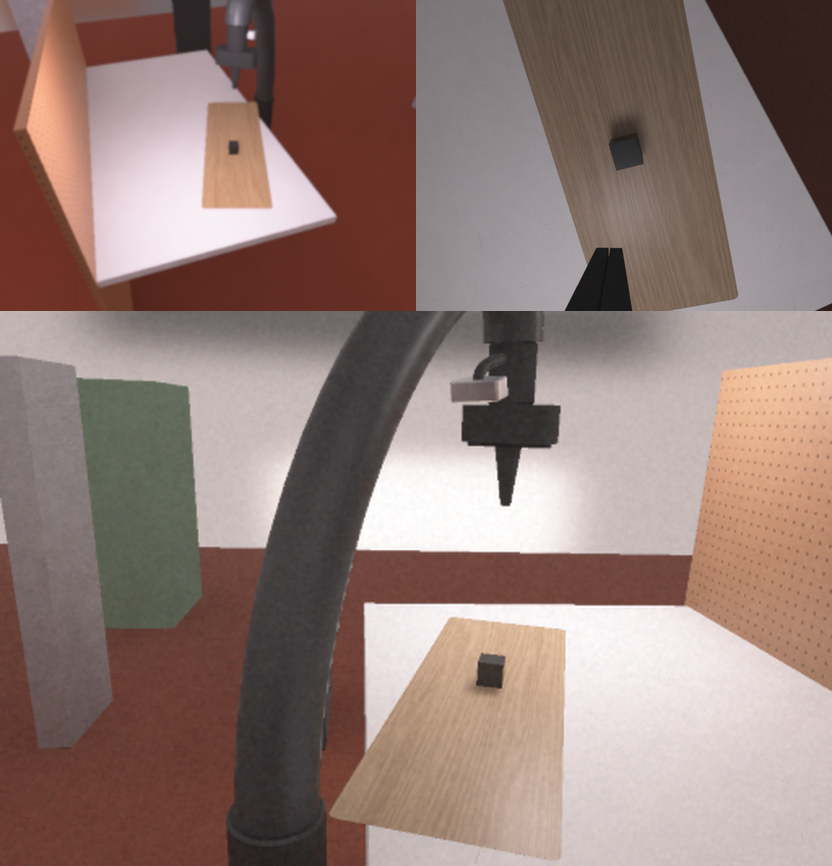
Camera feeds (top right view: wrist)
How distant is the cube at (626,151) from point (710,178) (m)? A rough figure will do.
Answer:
0.13 m
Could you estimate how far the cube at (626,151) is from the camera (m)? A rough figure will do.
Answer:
0.36 m
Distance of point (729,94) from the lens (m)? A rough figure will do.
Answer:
0.38 m
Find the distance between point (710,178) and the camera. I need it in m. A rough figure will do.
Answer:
0.41 m
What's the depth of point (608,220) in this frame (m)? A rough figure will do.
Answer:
0.43 m
